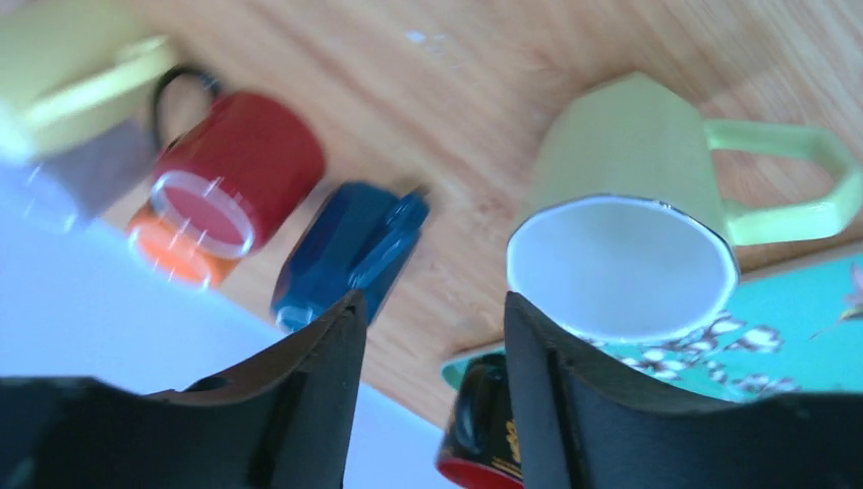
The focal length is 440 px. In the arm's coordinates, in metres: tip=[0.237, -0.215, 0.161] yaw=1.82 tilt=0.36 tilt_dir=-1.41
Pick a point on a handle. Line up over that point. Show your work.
Handle: at (813, 219)
Where the gripper would land: (534, 90)
Offset right in the picture ~ 0.106 m
Offset up in the picture ~ 0.030 m (measured parallel to the ground, though from here the point appears below the landing spot)
Picture right, in the arm's axes = (cos(yaw), sin(yaw)) = (cos(1.82), sin(1.82)) = (-0.247, 0.969)
Picture up, in the arm's axes = (-sin(yaw), cos(yaw)) = (-0.969, -0.247)
Move = offset right * picture right + offset up * picture up = 0.106 * (-0.247, 0.969) + 0.030 * (-0.969, -0.247) = (-0.055, 0.095) m
New position = tip + move = (0.237, -0.215) + (-0.055, 0.095) = (0.182, -0.120) m
Length of the move = sqrt((-0.055)**2 + 0.095**2) = 0.110 m
Lined up already (within 0.02 m)? 0.110 >= 0.02, so no
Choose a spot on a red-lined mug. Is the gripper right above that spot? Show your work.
Red-lined mug: at (241, 167)
Where the gripper would land: (534, 90)
Offset right in the picture ~ -0.158 m
Offset up in the picture ~ -0.050 m
Picture right, in the arm's axes = (cos(yaw), sin(yaw)) = (cos(1.82), sin(1.82)) = (-0.247, 0.969)
Picture up, in the arm's axes = (-sin(yaw), cos(yaw)) = (-0.969, -0.247)
Move = offset right * picture right + offset up * picture up = -0.158 * (-0.247, 0.969) + (-0.050) * (-0.969, -0.247) = (0.087, -0.141) m
New position = tip + move = (0.237, -0.215) + (0.087, -0.141) = (0.324, -0.356) m
Length of the move = sqrt(0.087**2 + (-0.141)**2) = 0.166 m
Lined up (within 0.02 m)? 0.166 >= 0.02, so no
